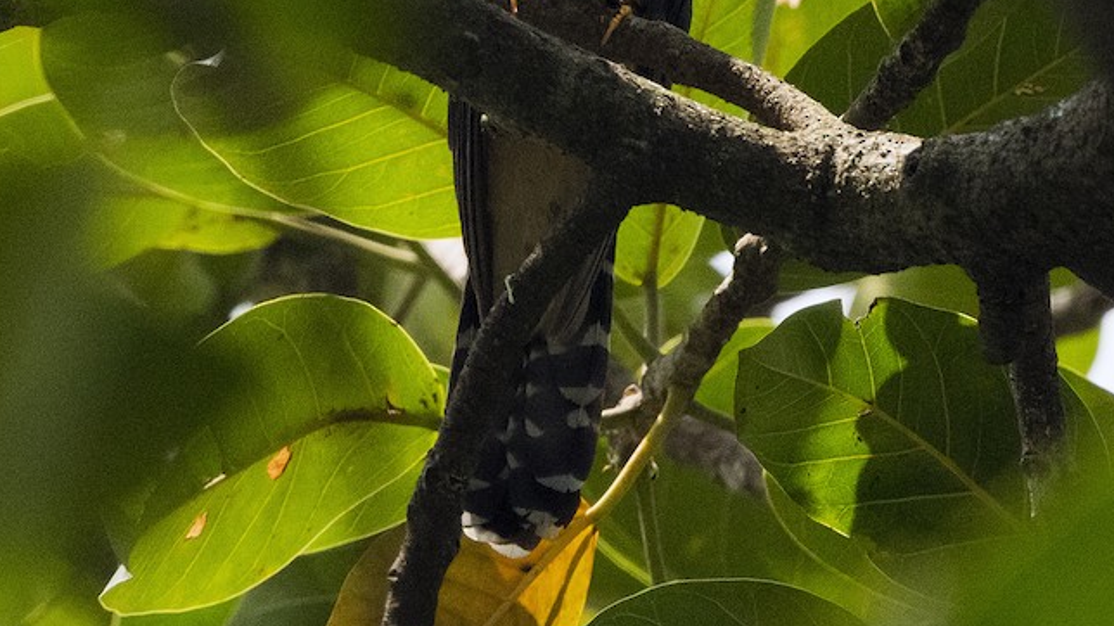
So how far is the point at (585, 350) from the sunlit leaf at (281, 450)?
Answer:
~0.273 m.
So how far is the point at (647, 168) from the point at (843, 66)?
Answer:
~0.201 m.
The point at (843, 66) and the point at (576, 370): how much farther off is the second one?
Answer:
~0.171 m.
Estimate the camera's range to the sunlit leaf at (281, 450).
Answer:
~0.817 m.
I'm trying to figure out if the point at (647, 168) or the point at (585, 350) is closer to the camera. Which?
Answer:
The point at (647, 168).
